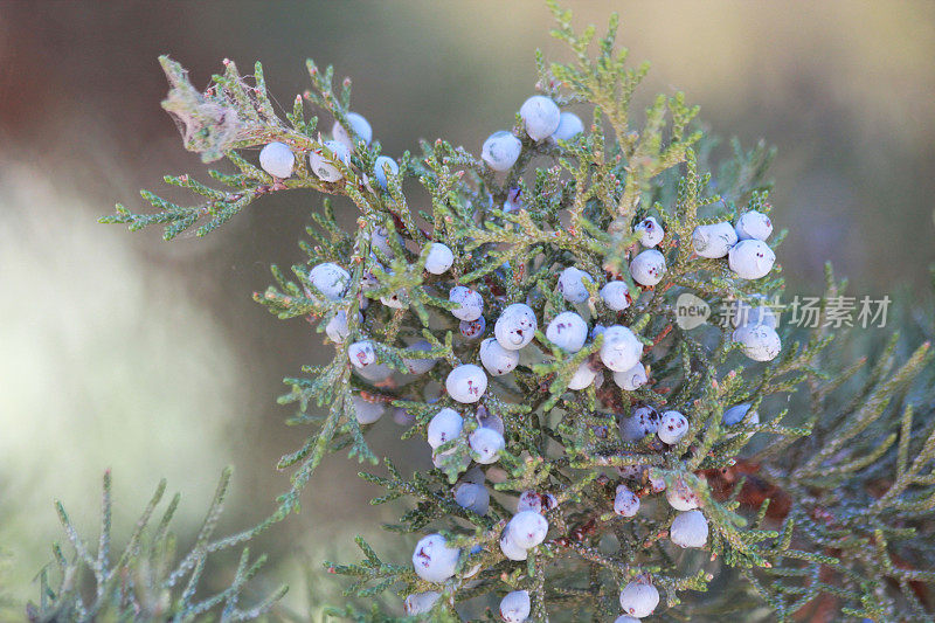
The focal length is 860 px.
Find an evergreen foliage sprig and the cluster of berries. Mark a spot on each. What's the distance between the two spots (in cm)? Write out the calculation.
Evergreen foliage sprig: pixel (146, 572), depth ≈ 15.8 cm
Cluster of berries: pixel (512, 344), depth ≈ 17.2 cm
Offset across the image ≈ 7.9 cm
Depth offset = 17.2 - 15.8 = 1.4 cm
Distance = √(offset across the image² + depth offset²) = √(7.9² + 1.4²) = 8.0 cm
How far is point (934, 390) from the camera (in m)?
0.221
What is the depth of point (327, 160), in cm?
17.8
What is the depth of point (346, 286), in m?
0.178
